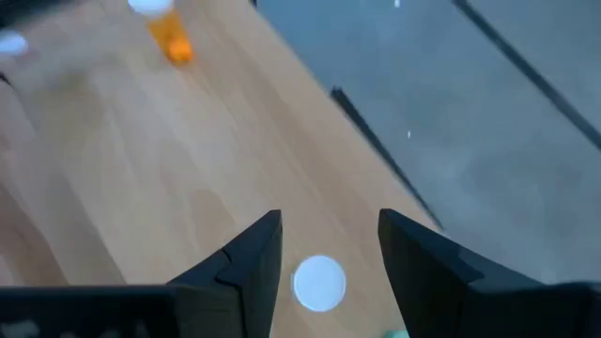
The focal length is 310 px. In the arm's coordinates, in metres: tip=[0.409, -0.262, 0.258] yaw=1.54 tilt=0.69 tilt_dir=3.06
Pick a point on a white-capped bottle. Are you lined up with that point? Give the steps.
White-capped bottle: pixel (319, 281)
Where the gripper would land if lowered straight down: (315, 245)
Error right in the picture ≈ -0.001 m
Error up in the picture ≈ -0.022 m
Picture right, in the arm's axes = (cos(yaw), sin(yaw)) = (cos(1.54), sin(1.54)) = (0.031, 1.000)
Picture up, in the arm's axes = (-sin(yaw), cos(yaw)) = (-1.000, 0.031)
Move = error right * picture right + error up * picture up = -0.001 * (0.031, 1.000) + (-0.022) * (-1.000, 0.031) = (0.022, -0.002) m
New position = tip + move = (0.409, -0.262) + (0.022, -0.002) = (0.431, -0.264) m
Length of the move = sqrt(0.022^2 + (-0.002)^2) = 0.022 m
Lined up (within 0.02 m)? 0.022 >= 0.02, so no
